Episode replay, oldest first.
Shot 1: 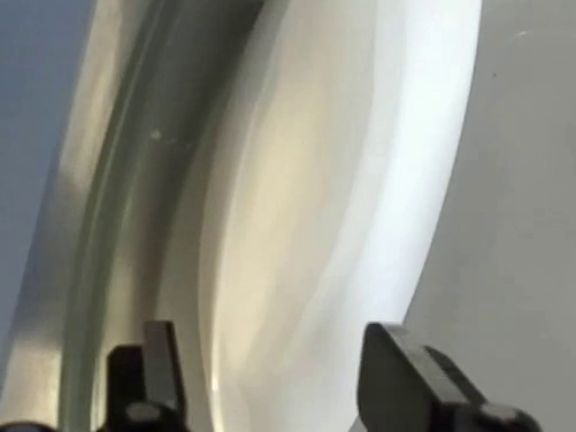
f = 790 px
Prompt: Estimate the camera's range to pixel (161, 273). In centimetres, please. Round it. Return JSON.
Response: {"answer_cm": 17}

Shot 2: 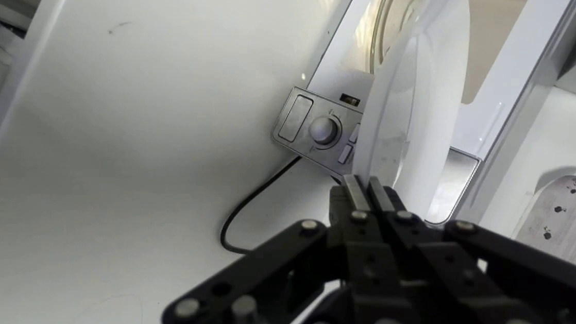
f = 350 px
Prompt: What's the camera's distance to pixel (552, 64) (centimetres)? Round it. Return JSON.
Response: {"answer_cm": 44}

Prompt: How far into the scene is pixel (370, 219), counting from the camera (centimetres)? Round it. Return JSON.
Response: {"answer_cm": 13}

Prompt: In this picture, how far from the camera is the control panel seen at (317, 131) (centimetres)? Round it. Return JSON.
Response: {"answer_cm": 42}

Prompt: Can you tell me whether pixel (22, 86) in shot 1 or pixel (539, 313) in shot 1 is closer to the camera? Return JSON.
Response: {"answer": "pixel (22, 86) in shot 1"}

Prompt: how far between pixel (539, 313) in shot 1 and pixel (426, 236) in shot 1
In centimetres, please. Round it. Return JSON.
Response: {"answer_cm": 9}

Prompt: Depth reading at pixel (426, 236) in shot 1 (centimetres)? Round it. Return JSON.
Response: {"answer_cm": 32}

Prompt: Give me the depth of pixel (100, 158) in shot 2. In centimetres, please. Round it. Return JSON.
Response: {"answer_cm": 32}

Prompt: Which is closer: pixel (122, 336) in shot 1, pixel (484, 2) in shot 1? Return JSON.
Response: {"answer": "pixel (122, 336) in shot 1"}

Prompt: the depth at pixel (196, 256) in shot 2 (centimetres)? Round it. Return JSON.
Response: {"answer_cm": 49}

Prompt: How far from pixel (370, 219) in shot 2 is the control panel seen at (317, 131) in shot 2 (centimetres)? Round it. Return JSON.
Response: {"answer_cm": 30}

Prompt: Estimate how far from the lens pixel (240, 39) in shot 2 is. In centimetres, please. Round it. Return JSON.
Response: {"answer_cm": 38}

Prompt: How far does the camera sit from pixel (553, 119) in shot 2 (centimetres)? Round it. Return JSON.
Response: {"answer_cm": 57}

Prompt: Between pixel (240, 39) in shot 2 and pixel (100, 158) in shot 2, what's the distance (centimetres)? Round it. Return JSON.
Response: {"answer_cm": 19}

